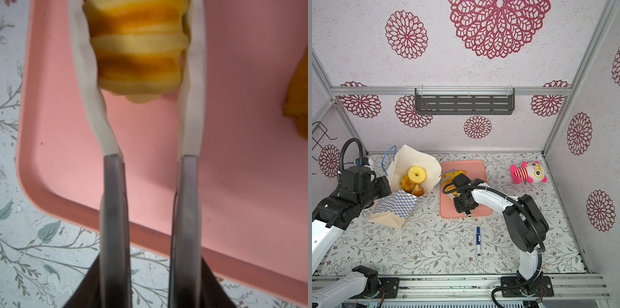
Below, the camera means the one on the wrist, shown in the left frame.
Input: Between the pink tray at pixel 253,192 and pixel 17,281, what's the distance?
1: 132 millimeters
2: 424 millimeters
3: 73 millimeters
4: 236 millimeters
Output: 4
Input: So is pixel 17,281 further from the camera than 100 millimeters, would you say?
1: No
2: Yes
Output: 2
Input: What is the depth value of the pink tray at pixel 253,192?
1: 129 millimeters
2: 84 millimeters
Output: 1
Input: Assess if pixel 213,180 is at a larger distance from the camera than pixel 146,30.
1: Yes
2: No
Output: 1
